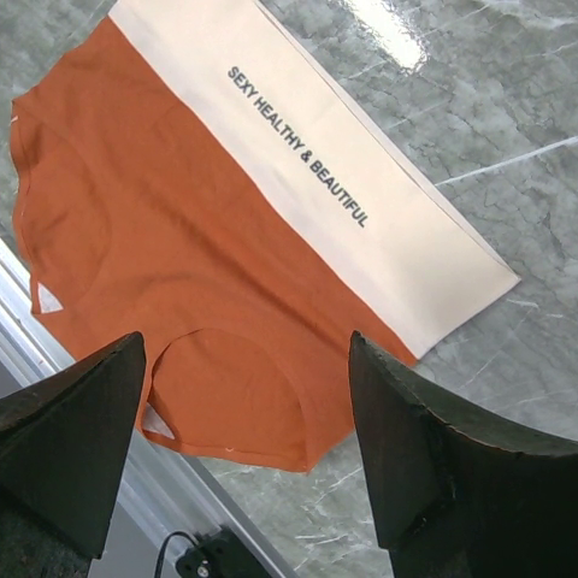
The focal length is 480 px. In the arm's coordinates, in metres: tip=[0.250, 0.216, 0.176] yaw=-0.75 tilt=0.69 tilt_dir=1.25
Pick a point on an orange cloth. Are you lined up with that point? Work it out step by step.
Orange cloth: at (143, 225)
Going straight down, the gripper lands at: (339, 254)
Gap right in the picture ≈ -0.138 m
Gap up in the picture ≈ 0.013 m
Picture right, in the arm's axes = (cos(yaw), sin(yaw)) = (cos(-0.75), sin(-0.75)) = (0.732, -0.682)
Picture up, in the arm's axes = (-sin(yaw), cos(yaw)) = (0.682, 0.732)
Move = gap right · picture right + gap up · picture up = -0.138 · (0.732, -0.682) + 0.013 · (0.682, 0.732) = (-0.092, 0.104) m
New position = tip + move = (0.250, 0.216) + (-0.092, 0.104) = (0.158, 0.320) m
Length of the move = √((-0.092)² + 0.104²) = 0.139 m
Lined up (within 0.02 m)? 0.139 ≥ 0.02, so no
